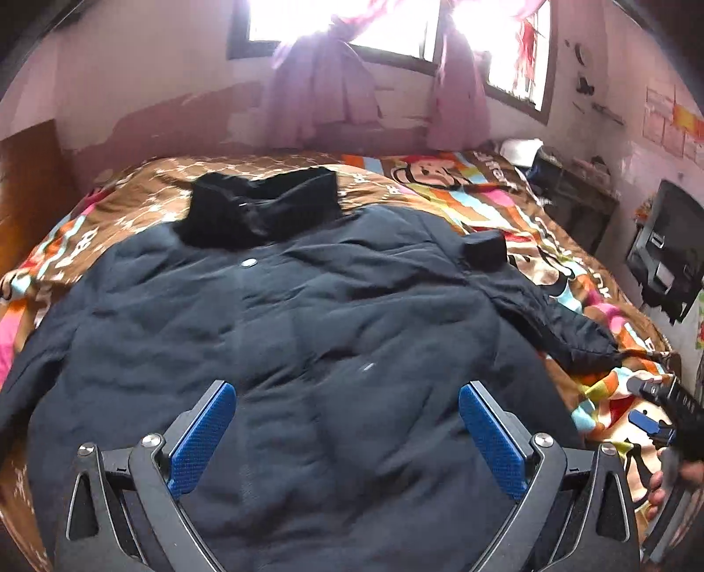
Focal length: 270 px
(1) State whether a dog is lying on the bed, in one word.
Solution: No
(2) Which of the large dark navy jacket at column 308, row 335 and the colourful patchwork bedspread at column 484, row 203 is the camera farther from?
Solution: The colourful patchwork bedspread
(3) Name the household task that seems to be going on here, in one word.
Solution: Folding
(4) Is pixel column 475, row 516 nearer to the point the photo was taken from than pixel column 499, row 213?
Solution: Yes
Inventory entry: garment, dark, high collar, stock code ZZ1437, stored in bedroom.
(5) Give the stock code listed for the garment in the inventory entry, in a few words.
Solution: Stock code ZZ1437
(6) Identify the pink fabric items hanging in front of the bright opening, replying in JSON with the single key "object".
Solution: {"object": "curtains"}
